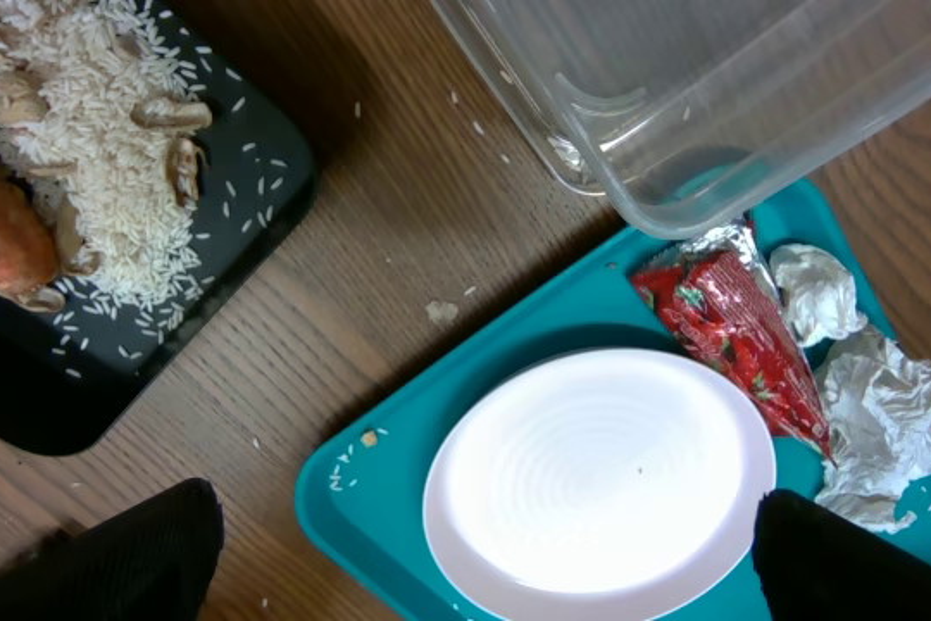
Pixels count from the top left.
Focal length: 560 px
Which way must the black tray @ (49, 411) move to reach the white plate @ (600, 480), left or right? right
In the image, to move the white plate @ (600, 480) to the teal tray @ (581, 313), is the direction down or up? up
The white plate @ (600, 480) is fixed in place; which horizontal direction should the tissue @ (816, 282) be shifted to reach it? left
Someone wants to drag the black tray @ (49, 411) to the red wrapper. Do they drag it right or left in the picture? right
